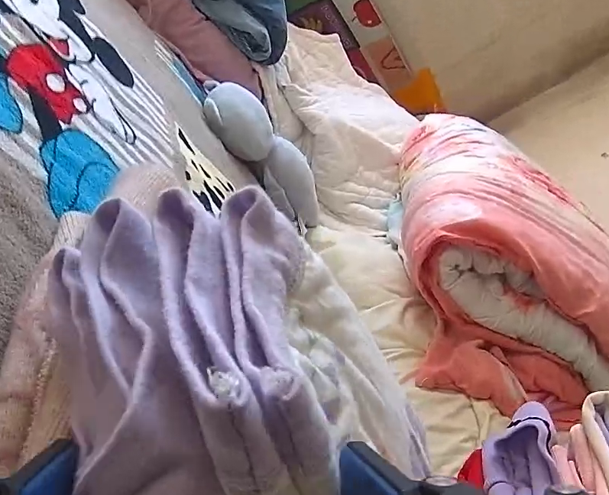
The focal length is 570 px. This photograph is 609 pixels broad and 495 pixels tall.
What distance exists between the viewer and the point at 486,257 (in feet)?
2.38

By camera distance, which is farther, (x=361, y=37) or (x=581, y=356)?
(x=361, y=37)

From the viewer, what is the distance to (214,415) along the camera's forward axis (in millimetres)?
110

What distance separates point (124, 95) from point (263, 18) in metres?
0.54

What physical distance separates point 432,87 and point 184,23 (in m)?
0.97

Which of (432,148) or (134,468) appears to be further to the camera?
(432,148)

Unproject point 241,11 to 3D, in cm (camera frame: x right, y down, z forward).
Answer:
(-9.4, -40.8, 92.1)

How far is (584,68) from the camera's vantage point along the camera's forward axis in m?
1.74

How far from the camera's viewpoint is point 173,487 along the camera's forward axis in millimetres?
113

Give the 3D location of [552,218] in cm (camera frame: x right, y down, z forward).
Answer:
(36.6, -5.1, 78.4)

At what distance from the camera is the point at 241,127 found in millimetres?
768

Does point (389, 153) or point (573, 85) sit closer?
point (389, 153)

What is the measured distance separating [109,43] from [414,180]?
514 mm

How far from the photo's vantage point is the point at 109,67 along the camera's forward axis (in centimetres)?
50.3

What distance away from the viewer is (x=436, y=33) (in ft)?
5.12

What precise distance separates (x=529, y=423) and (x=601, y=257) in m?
0.51

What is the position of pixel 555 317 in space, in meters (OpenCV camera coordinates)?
(0.353, 0.086, 0.736)

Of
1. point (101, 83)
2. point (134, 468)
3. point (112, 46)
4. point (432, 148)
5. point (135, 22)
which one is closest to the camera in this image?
point (134, 468)

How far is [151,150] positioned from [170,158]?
31 millimetres

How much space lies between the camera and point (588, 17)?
5.274 feet

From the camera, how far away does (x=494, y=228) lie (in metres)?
0.71

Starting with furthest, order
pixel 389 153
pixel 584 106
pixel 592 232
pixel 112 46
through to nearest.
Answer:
1. pixel 584 106
2. pixel 389 153
3. pixel 592 232
4. pixel 112 46

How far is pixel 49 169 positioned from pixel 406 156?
84.2cm
